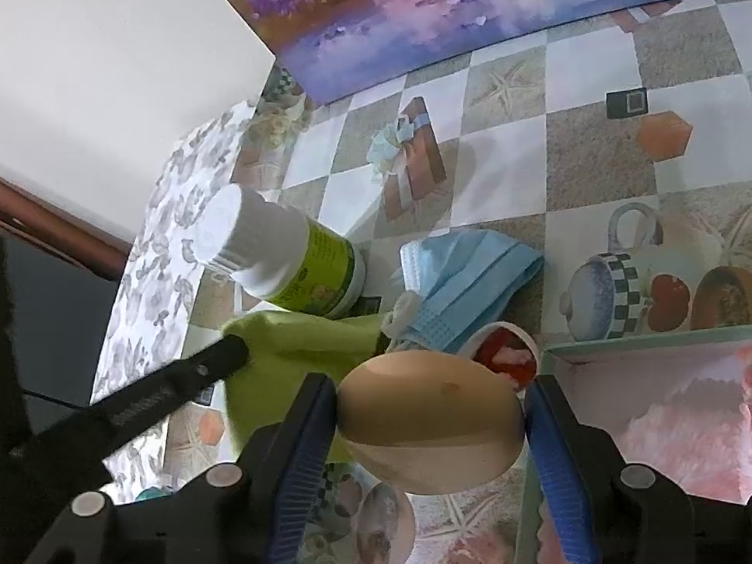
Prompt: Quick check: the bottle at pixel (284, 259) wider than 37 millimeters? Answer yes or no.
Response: Yes

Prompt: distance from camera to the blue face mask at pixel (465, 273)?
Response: 222 millimeters

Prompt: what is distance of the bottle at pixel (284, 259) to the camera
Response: 255 millimeters

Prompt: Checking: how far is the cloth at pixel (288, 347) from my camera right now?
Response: 230 millimeters

